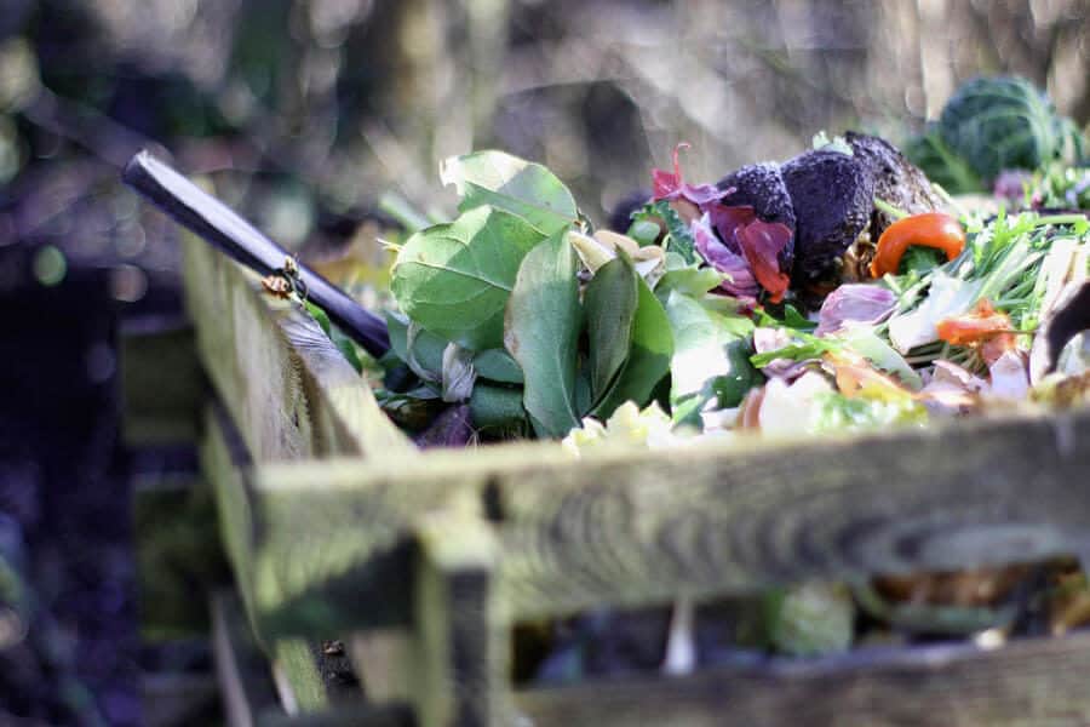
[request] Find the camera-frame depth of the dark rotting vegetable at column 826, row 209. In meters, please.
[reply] 1.193 m
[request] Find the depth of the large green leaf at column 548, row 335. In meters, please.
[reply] 1.096 m
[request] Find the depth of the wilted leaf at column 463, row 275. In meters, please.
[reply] 1.116 m
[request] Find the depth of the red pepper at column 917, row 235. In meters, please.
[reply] 1.191 m
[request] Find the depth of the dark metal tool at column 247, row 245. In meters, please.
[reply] 1.231 m
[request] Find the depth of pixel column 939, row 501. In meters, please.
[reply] 0.868 m
